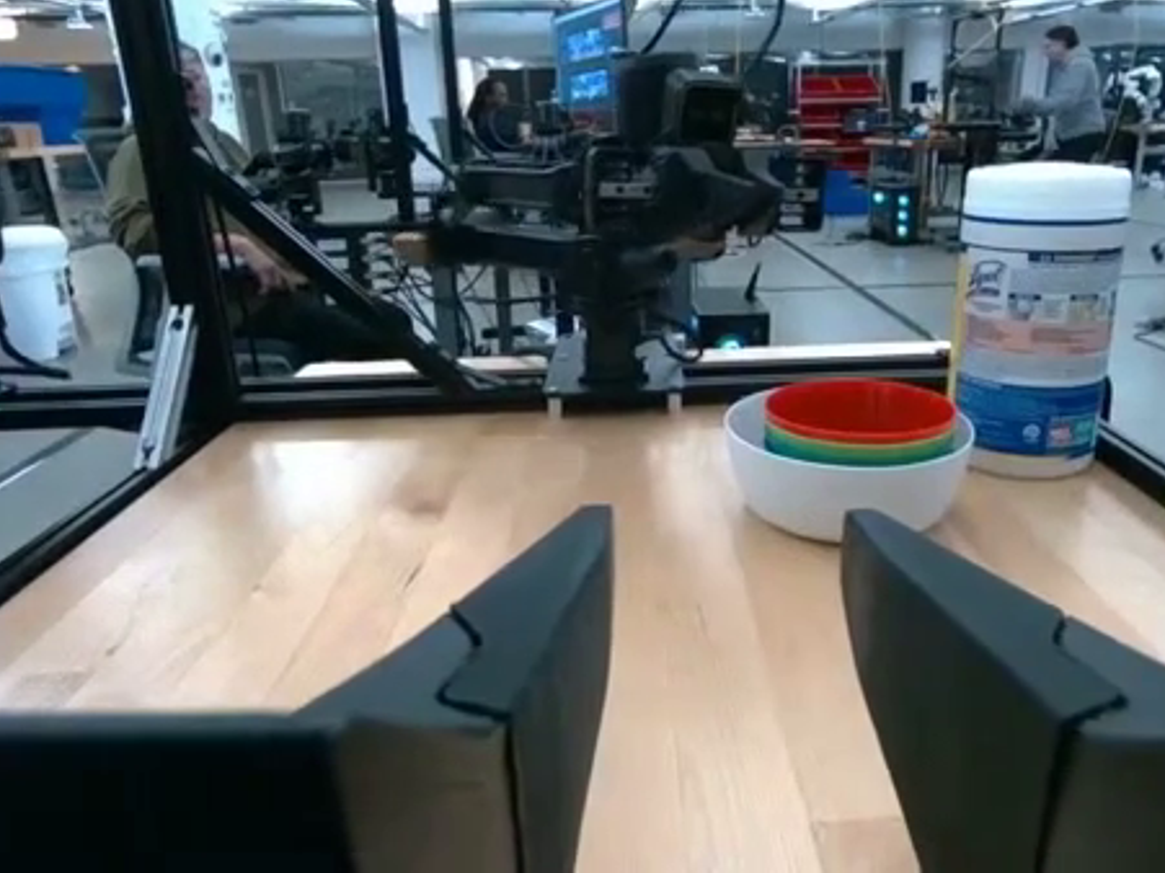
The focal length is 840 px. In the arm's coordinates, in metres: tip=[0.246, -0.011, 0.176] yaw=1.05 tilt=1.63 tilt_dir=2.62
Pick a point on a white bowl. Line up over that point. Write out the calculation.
White bowl: at (802, 494)
Where the gripper would land: below the picture
Gap right in the picture ≈ 0.069 m
Gap up in the picture ≈ 0.375 m
Picture right, in the arm's axes = (cos(yaw), sin(yaw)) = (cos(1.05), sin(1.05)) = (0.498, 0.867)
Picture up, in the arm's axes = (-sin(yaw), cos(yaw)) = (-0.867, 0.498)
Move = gap right * picture right + gap up * picture up = 0.069 * (0.498, 0.867) + 0.375 * (-0.867, 0.498) = (-0.291, 0.247) m
Goal = tip + move = (0.246, -0.011) + (-0.291, 0.247) = (-0.045, 0.236) m
Length of the move = sqrt((-0.291)^2 + 0.247^2) = 0.382 m
Lined up already (within 0.02 m)? 0.382 >= 0.02, so no
